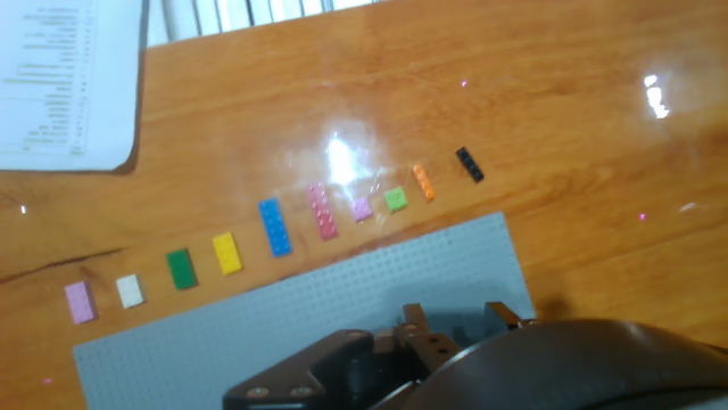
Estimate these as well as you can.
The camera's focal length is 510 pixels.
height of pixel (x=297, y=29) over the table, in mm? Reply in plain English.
It's 0 mm up.
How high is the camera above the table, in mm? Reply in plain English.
The camera is at 447 mm.
